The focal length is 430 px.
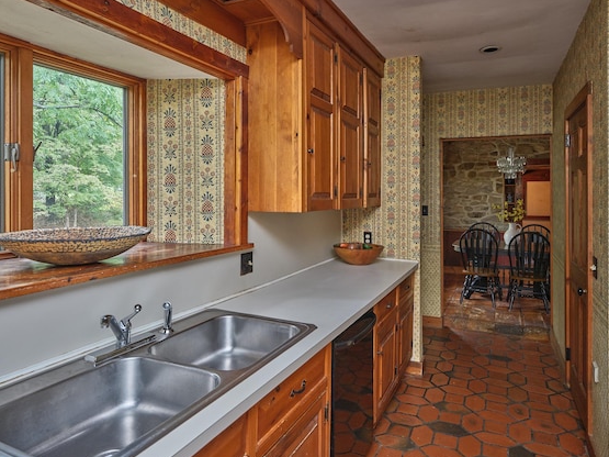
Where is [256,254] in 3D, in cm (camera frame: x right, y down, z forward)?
(-26, 14, 235)

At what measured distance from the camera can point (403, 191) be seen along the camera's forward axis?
3.36m

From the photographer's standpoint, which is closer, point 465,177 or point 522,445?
point 522,445

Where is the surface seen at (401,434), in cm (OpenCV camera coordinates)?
(56, 120, 249)

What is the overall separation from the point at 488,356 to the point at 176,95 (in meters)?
3.25

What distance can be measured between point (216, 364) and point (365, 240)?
6.69 ft

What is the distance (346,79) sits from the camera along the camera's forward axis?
2.62m

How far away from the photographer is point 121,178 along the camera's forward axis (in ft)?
7.02

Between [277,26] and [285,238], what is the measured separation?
47.3 inches

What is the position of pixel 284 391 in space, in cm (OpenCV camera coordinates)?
(-6, 51, 134)

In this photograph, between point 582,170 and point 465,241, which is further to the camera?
point 465,241

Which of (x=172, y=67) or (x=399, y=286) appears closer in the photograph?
(x=172, y=67)

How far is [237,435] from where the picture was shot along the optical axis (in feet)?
3.66

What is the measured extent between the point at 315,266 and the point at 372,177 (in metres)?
0.78

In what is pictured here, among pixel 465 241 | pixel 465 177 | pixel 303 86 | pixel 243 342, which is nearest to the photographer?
pixel 243 342

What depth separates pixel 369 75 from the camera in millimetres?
3043

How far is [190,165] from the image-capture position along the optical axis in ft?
7.21

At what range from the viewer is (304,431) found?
1.48m

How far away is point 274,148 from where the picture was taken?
217 centimetres

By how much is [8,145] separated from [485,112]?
13.4 feet

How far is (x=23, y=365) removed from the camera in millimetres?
1237

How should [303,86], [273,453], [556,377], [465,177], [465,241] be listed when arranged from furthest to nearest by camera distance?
[465,177] > [465,241] > [556,377] > [303,86] > [273,453]

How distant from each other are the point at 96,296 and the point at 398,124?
8.46 feet
